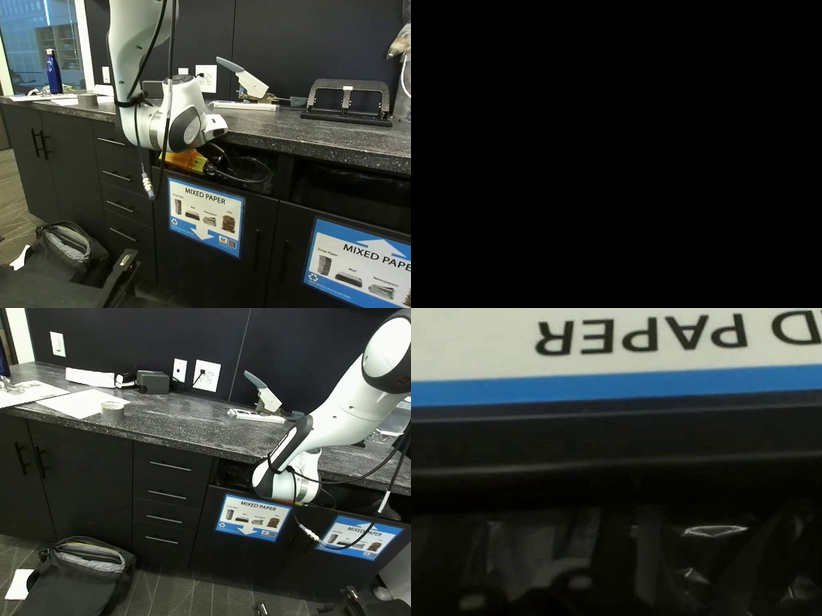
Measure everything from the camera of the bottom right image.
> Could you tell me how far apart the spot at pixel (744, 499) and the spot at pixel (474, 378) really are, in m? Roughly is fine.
roughly 0.09 m
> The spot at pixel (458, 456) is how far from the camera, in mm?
roughly 170 mm
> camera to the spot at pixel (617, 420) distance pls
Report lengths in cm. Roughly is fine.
roughly 17 cm
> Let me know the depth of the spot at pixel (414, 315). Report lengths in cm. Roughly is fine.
roughly 21 cm
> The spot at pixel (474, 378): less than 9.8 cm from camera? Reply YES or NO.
NO
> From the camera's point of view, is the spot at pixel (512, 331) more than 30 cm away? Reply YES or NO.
NO
